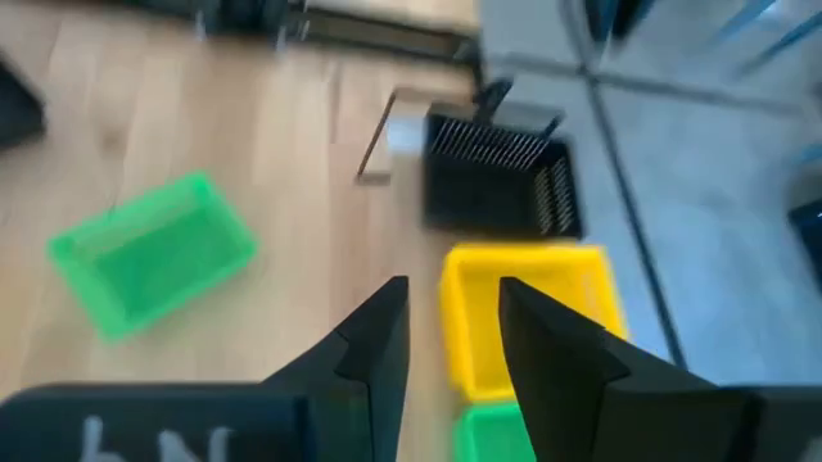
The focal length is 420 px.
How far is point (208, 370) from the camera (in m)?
0.431
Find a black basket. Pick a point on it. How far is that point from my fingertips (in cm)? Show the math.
Where the fingertips would meet: at (452, 298), depth ≈ 10.9 cm
Black basket: at (501, 191), depth ≈ 44.2 cm
Ahead = object depth − fingertip depth = 44.2 − 10.9 = 33.3 cm
Right of the fingertips ≈ 8.5 cm
Down from the fingertips ≈ -5.7 cm
Distance = √(ahead² + right² + down²) = √(33.3² + 8.5² + (-5.7)²) = 34.8 cm
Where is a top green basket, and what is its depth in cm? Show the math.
Location: (152, 252)
Opposite edges: (125, 204), (184, 302)
Apparent size = √((184 − 125)² + (302 − 204)²) = 114 px
Real size ≈ 11.9 cm
Distance from the camera = focal length × real size / apparent size = 420 × 11.9 / 114 = 43.8 cm
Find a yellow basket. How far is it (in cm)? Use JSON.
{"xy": [563, 270], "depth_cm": 39.1}
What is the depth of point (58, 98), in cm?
48.6
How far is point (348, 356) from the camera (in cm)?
6.4
